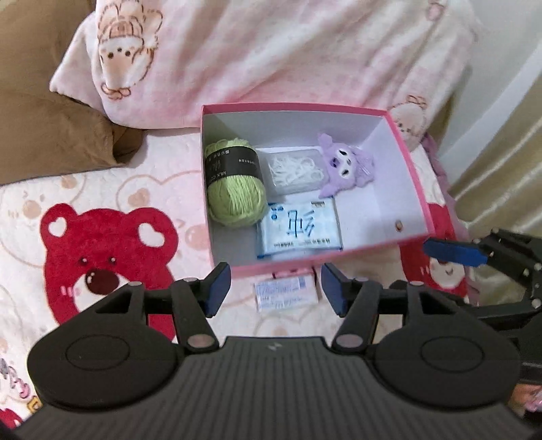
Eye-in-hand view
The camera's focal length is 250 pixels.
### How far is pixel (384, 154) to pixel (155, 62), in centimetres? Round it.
~37 cm.

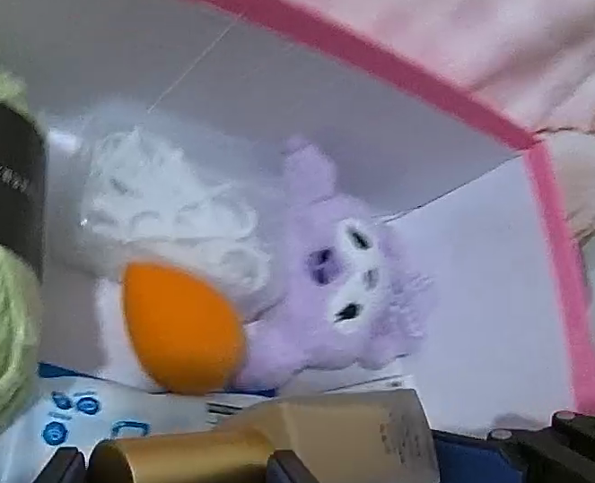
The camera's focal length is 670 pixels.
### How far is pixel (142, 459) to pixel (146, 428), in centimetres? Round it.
~8 cm.

